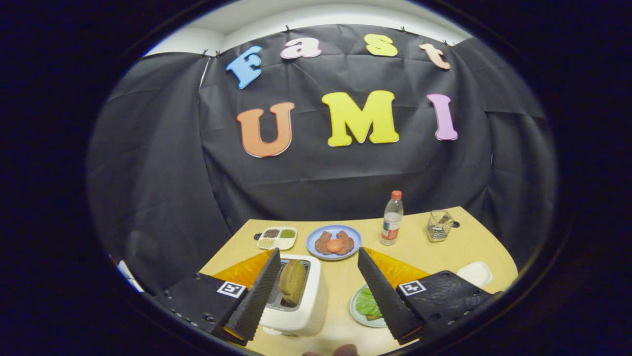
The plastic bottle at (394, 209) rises 8.9 in from the table.
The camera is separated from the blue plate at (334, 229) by 25.2 in.
